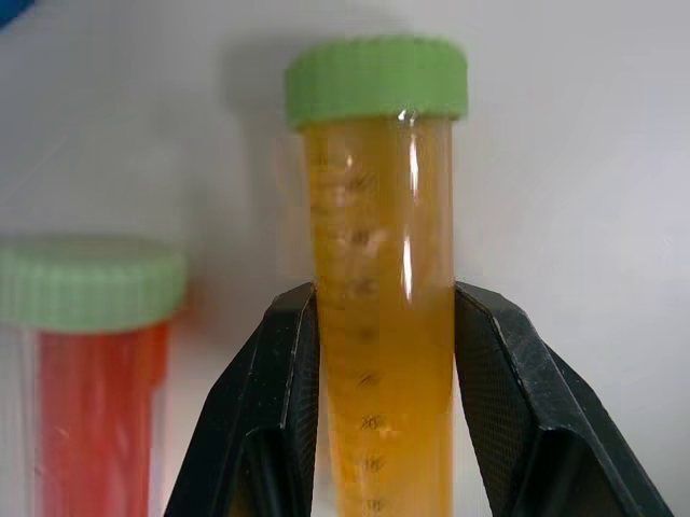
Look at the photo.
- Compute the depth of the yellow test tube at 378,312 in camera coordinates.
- 8.4 centimetres
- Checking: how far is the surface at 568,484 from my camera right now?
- 6.2 centimetres
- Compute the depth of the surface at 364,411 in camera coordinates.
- 9.2 centimetres
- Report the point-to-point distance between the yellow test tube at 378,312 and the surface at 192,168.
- 5.3 centimetres
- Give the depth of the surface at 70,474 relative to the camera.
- 9.9 centimetres
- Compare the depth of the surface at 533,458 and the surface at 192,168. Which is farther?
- the surface at 192,168
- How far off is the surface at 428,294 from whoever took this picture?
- 8.5 centimetres
